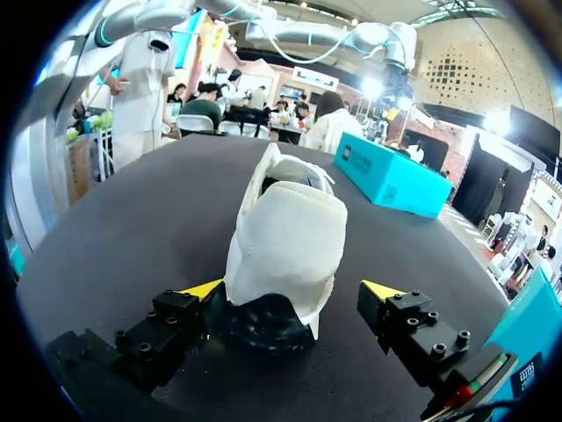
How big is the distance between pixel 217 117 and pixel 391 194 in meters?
1.60

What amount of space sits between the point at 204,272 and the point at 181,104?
9.538 ft

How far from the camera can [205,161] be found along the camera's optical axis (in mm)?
430

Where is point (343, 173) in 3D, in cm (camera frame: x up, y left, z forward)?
(15.0, -17.7, 62.2)

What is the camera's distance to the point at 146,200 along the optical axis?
23.0 cm

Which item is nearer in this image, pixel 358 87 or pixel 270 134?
pixel 270 134

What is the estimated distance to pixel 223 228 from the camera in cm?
23.1

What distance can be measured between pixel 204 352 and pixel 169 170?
38.3cm

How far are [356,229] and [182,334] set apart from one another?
0.984 ft

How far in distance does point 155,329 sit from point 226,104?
3.01 m

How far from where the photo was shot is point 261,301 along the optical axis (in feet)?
0.29

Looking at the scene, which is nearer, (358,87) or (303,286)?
(303,286)

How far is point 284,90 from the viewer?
196.00 inches

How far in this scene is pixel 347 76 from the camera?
4596 mm

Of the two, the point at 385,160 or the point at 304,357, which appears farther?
the point at 385,160

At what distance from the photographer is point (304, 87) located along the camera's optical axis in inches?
195.18

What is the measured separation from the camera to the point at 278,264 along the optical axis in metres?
0.08

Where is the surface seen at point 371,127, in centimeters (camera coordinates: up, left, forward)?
(220.6, -194.2, 390.8)

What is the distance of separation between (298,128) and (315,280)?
262.9 cm

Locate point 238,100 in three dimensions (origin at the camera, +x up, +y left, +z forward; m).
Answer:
(1.725, 0.821, 2.289)

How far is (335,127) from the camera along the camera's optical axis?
1084 millimetres

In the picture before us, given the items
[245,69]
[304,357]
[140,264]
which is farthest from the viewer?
[245,69]

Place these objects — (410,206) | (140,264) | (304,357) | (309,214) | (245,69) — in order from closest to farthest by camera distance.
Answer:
(309,214) → (304,357) → (140,264) → (410,206) → (245,69)
